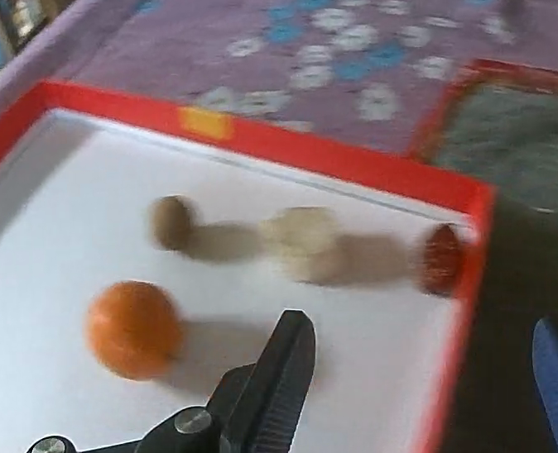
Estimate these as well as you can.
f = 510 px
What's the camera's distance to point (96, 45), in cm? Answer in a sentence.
Point (96, 45) appears at a camera distance of 32.4 cm.
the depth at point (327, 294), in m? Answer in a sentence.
Looking through the camera, point (327, 294) is about 0.192 m away.
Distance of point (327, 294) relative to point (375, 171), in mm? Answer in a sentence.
Measured point to point, point (375, 171) and point (327, 294) are 54 mm apart.
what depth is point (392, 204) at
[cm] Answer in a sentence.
The distance between the lens and point (392, 204) is 21.1 cm.
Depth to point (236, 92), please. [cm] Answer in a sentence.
Measured from the camera, point (236, 92) is 28.1 cm away.
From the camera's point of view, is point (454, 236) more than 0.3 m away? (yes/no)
no
